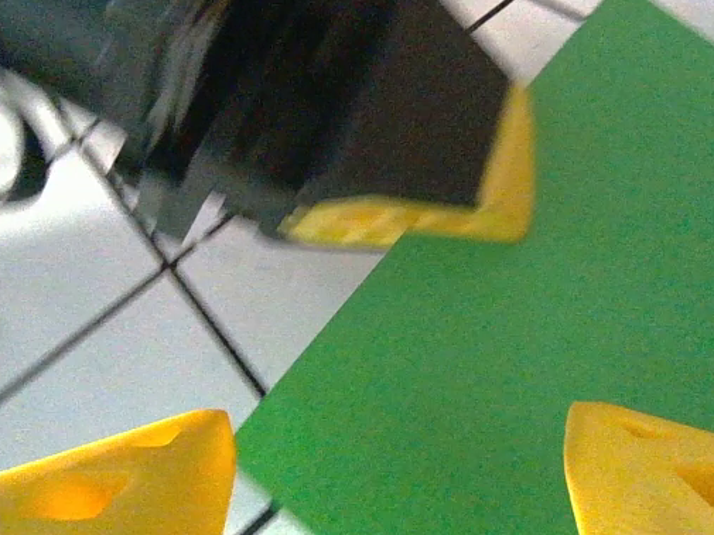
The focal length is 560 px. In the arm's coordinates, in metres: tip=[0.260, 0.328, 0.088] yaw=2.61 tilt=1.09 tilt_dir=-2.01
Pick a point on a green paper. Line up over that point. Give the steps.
Green paper: pixel (409, 436)
Going straight down, the gripper lands at: (422, 479)
Error right in the picture ≈ -0.002 m
Error up in the picture ≈ 0.008 m
Picture right, in the arm's axes = (cos(yaw), sin(yaw)) = (cos(2.61), sin(2.61)) = (-0.862, 0.507)
Picture up, in the arm's axes = (-sin(yaw), cos(yaw)) = (-0.507, -0.862)
Move = error right · picture right + error up · picture up = -0.002 · (-0.862, 0.507) + 0.008 · (-0.507, -0.862) = (-0.002, -0.008) m
New position = tip + move = (0.260, 0.328) + (-0.002, -0.008) = (0.258, 0.320) m
Length of the move = √((-0.002)² + (-0.008)²) = 0.008 m
Lined up before moving (within 0.02 m)? 0.008 < 0.02, so yes
